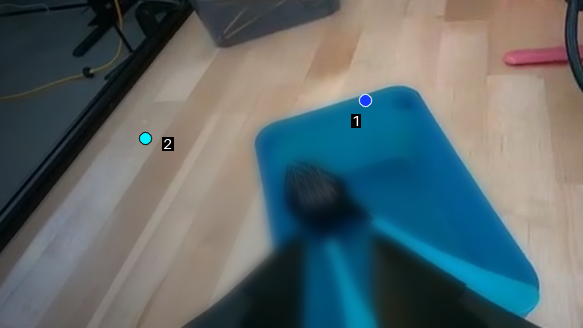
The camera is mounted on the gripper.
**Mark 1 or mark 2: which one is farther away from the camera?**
mark 2

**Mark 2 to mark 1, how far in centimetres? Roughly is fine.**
27 cm

